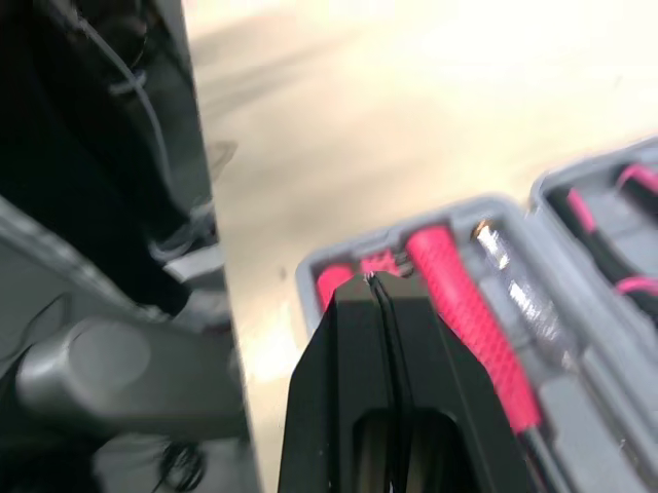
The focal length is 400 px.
Measured from the camera, the pink handles at pixel 463,298 are 7 inches away.
Measured from the camera, the farther of pixel 544,421 and pixel 277,334 is pixel 277,334.
Along the camera's viewing axis, pixel 511,250 is 8 inches out.
Pixel 111,371 sits 12 inches from the camera.
Looking through the camera, pixel 542,216 is about 8 inches away.
In this image, the depth of pixel 504,287 is roughly 8 inches.
Judging by eye, pixel 637,264 is 7 inches from the camera.
The vector from the pink handles at pixel 463,298 to pixel 637,264 has a length of 3 inches.
